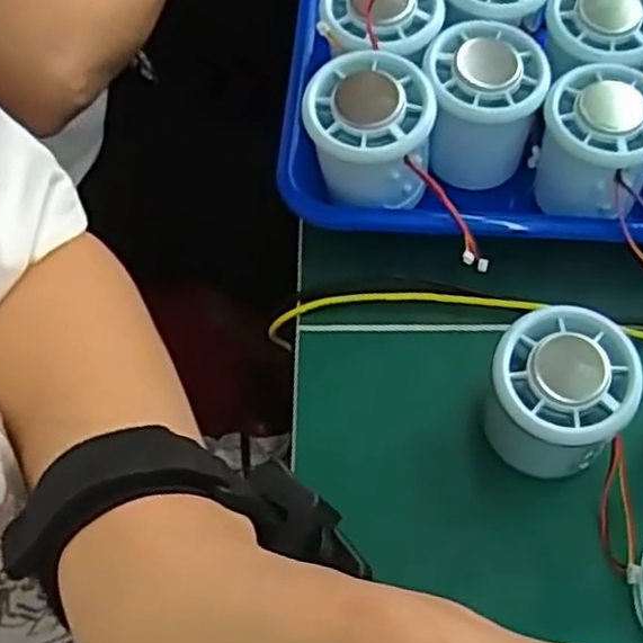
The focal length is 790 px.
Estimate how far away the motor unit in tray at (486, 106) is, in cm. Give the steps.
Edge pixels: (481, 20), (481, 191)
Real span: about 8.1 cm
Span in the image = 191 - 20 = 171 px
Distance from the camera = focal length * real span / span in the image = 790 * 8.1 / 171 = 37.4 cm
